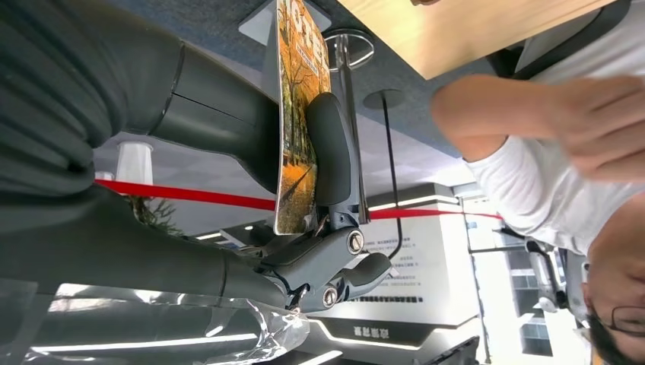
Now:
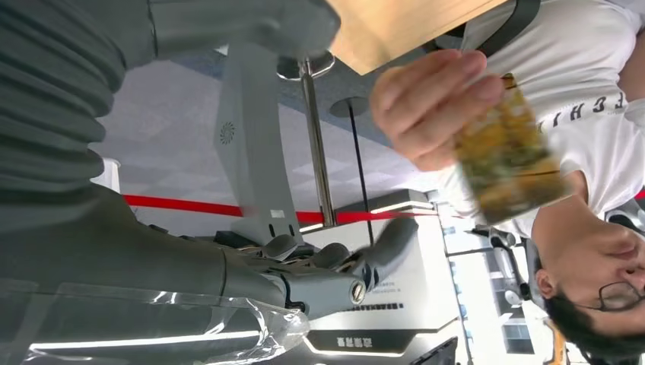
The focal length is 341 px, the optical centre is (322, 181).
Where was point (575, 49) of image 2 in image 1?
out of view
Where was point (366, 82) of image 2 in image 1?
[403, 74]
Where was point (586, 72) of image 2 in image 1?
out of view
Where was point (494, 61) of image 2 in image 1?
[567, 65]
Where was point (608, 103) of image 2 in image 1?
out of view
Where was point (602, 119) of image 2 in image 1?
out of view
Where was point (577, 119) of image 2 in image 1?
out of view
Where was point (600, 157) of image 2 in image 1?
out of view
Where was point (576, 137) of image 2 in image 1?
out of view
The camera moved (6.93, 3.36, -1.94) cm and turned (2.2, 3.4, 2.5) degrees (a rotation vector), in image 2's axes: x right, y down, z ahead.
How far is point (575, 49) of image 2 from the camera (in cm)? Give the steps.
In image 1: out of view, so can't triangulate
Estimated depth ≈ 67.5 cm
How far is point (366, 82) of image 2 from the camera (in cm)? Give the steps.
In image 1: (403, 74)
Lens distortion: small
Corrected for the turn = (403, 74) rotated by (-2.2, -3.4, -2.5) degrees = (377, 86)
Parallax in x = 377 - 366 = 11 px
Pixels from centre = 377 - 322 = 55 px
Depth = (focal length × move right - pixels from centre × move ahead) / parallax = (341 × 6.93 - 55 × (-1.94)) / 11 = (2363.13 - (-106.7)) / 11 = 2469.83 / 11 = 224.5 cm
